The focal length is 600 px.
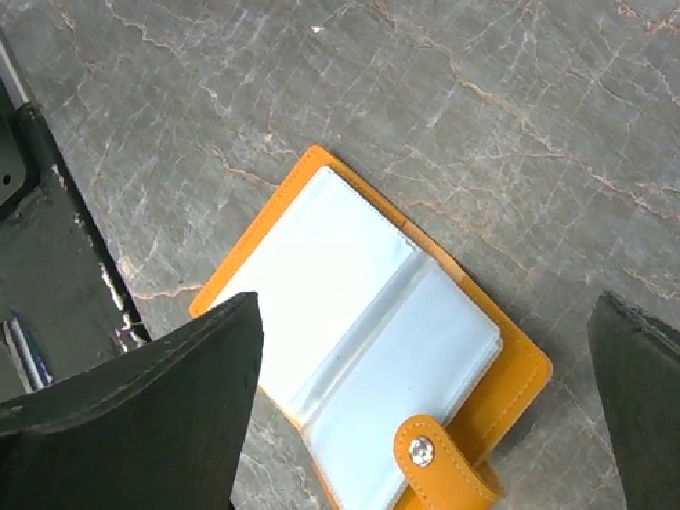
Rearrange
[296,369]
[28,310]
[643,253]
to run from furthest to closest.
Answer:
1. [28,310]
2. [296,369]
3. [643,253]

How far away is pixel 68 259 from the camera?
1.149ft

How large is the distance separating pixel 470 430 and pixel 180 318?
16.8cm

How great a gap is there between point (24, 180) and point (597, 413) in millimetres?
321

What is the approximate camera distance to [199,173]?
12.55 inches

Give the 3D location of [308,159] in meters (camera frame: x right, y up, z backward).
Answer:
(-0.013, 0.044, -0.280)

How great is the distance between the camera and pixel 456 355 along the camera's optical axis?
0.671 ft

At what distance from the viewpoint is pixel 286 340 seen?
274 millimetres

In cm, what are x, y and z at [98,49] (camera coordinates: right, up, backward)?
(-13.6, 11.8, -36.1)

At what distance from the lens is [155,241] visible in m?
0.326

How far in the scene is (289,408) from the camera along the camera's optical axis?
0.271 metres

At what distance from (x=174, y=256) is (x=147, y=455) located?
0.764ft

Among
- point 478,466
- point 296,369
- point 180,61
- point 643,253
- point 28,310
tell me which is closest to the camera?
point 478,466

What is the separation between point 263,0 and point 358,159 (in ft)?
0.346

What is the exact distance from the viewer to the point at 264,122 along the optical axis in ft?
0.999

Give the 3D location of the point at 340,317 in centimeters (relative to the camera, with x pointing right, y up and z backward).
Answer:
(0.1, -2.7, -26.3)

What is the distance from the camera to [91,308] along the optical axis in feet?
1.115

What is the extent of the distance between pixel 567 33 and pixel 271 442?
0.737 feet

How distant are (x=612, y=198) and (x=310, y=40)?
166mm

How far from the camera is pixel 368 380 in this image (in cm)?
23.8

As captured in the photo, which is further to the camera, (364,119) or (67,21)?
(67,21)

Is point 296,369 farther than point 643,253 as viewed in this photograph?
Yes

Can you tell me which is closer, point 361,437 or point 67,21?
point 361,437
